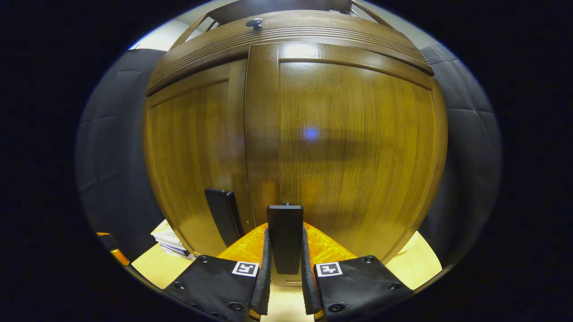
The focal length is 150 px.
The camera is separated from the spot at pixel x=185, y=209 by 221 millimetres.
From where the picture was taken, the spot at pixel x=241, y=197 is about 185 millimetres away.
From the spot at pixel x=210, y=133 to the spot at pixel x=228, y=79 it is 86 millimetres.
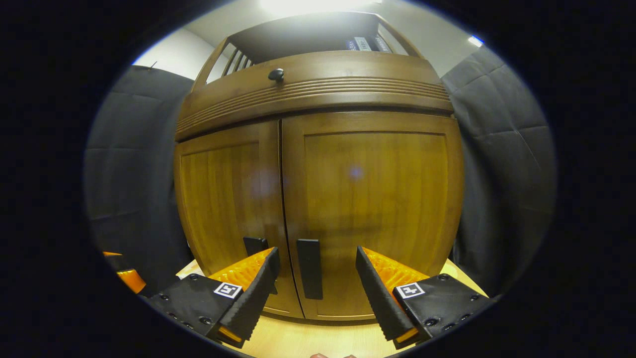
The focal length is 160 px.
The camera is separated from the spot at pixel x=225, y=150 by 234 millimetres.
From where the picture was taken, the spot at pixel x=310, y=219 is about 219 millimetres away.
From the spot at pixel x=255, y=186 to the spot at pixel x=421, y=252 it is 289 millimetres.
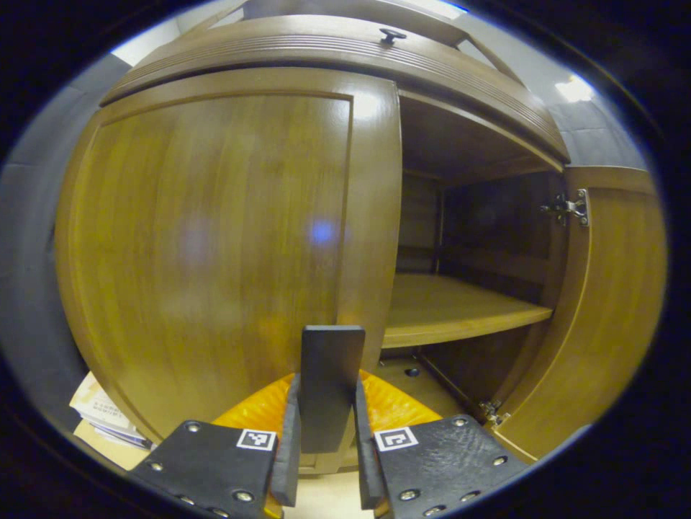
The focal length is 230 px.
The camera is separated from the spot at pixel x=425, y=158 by 356 millimetres.
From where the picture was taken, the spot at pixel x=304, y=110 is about 121 millimetres away.
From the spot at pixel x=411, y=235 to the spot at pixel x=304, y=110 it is 458 millimetres.
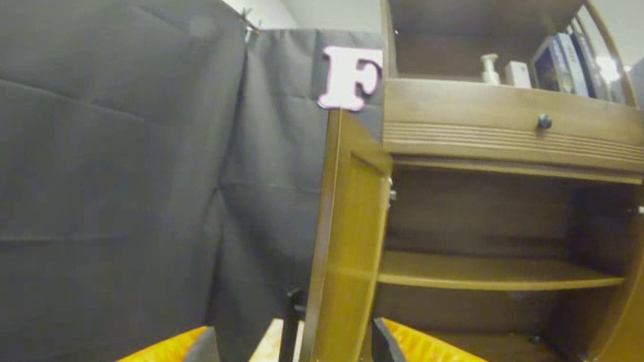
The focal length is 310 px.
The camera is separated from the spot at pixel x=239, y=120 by 1136 millimetres.
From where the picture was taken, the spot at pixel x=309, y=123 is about 1129 millimetres away.
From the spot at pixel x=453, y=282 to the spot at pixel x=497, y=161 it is 247 millimetres.
